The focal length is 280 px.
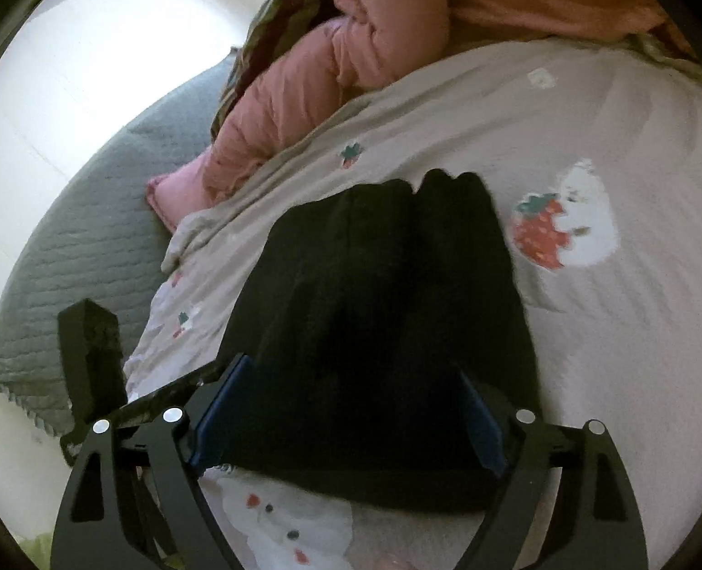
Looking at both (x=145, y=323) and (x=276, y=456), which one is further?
(x=145, y=323)

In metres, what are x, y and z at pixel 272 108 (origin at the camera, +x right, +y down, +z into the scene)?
(-0.150, -0.338, 0.442)

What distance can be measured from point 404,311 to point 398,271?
0.021 m

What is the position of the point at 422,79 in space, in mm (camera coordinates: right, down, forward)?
(106, -301, 319)

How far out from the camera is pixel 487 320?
0.122 metres

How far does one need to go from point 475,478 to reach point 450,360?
0.057m

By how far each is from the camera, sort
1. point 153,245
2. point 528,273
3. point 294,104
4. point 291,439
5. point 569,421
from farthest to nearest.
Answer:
point 153,245 > point 294,104 > point 528,273 > point 291,439 > point 569,421

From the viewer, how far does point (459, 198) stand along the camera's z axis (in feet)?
0.575

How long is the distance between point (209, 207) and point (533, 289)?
0.737 meters

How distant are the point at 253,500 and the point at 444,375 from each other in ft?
0.576

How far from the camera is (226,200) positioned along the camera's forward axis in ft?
1.940

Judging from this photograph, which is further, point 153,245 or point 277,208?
point 153,245

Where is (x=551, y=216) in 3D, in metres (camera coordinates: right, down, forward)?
(0.137, -0.047, 0.151)

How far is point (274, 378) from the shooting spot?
0.456ft

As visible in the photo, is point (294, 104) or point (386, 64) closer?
point (386, 64)

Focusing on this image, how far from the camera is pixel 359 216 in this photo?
0.577ft

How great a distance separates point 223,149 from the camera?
19.46 inches

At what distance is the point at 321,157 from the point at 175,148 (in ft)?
2.778

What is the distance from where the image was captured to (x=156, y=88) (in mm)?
929

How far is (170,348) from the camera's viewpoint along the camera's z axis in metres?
0.441

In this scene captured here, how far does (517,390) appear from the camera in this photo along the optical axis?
0.332ft

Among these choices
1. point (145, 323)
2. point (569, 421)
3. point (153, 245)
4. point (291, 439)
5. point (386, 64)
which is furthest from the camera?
point (153, 245)

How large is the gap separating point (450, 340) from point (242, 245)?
1.270ft
